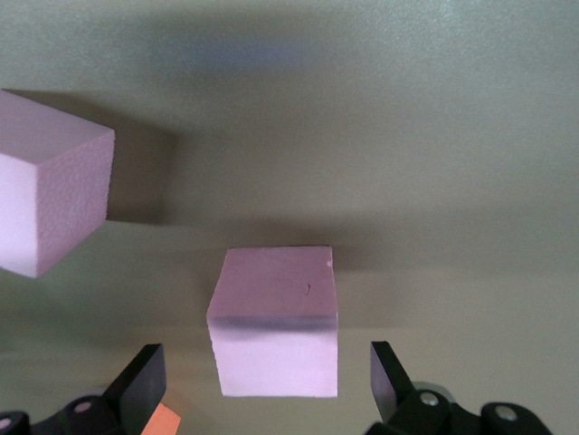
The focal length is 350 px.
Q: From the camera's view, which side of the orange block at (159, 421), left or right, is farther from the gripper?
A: left
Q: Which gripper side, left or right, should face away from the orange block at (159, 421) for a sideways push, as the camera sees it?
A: right
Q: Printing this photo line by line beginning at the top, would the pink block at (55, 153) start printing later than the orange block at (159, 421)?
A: no
